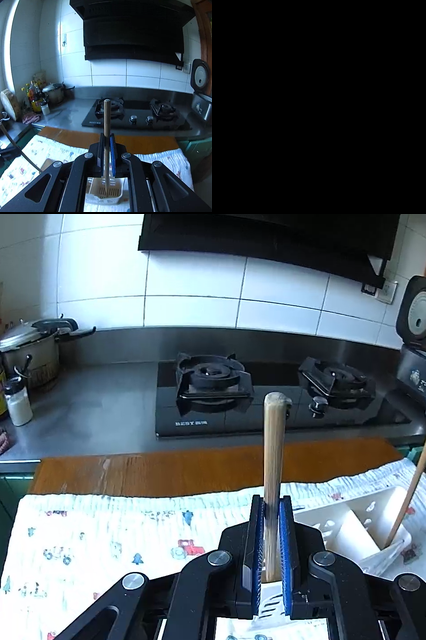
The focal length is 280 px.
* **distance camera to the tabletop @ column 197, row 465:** 19.4 inches
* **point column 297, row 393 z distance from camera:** 31.5 inches
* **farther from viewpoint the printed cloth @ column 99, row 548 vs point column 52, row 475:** Point column 52, row 475
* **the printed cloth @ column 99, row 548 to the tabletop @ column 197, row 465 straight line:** 9.1 inches
